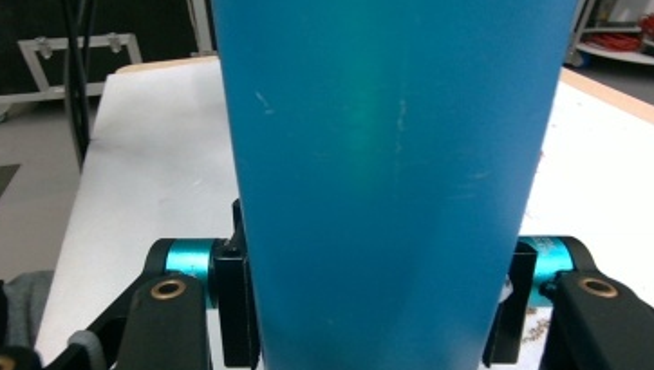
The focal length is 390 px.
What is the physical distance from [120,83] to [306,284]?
0.478 m

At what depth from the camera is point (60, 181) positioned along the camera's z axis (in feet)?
4.662

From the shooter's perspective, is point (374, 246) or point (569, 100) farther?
point (569, 100)

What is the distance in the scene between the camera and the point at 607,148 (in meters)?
0.341

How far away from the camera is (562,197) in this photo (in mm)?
284

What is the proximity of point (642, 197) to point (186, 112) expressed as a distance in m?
0.388

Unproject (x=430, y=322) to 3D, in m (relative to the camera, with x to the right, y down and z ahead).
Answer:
(0.017, 0.022, 0.063)

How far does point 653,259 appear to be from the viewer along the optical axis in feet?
0.777

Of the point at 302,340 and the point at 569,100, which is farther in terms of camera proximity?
the point at 569,100

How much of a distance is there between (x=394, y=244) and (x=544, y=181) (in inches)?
11.46

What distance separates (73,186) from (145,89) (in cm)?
120.4

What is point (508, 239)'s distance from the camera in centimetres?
6.1

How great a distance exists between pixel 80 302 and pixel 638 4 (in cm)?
350.1

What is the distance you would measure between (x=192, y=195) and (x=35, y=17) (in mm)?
1829

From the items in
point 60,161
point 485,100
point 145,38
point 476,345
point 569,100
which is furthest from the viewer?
point 145,38

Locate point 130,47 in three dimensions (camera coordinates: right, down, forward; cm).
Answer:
(-86.3, -60.4, 170.9)

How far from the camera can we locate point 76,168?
1.488 metres

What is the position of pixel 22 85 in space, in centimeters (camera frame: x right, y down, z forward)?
(-135.1, -44.1, 170.0)

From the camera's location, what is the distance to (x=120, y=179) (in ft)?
0.968

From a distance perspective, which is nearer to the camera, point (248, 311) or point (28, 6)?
point (248, 311)

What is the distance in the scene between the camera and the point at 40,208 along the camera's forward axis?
50.84 inches

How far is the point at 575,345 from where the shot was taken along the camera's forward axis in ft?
0.204

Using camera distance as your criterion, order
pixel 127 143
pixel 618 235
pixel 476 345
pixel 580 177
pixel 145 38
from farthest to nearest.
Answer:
pixel 145 38, pixel 127 143, pixel 580 177, pixel 618 235, pixel 476 345
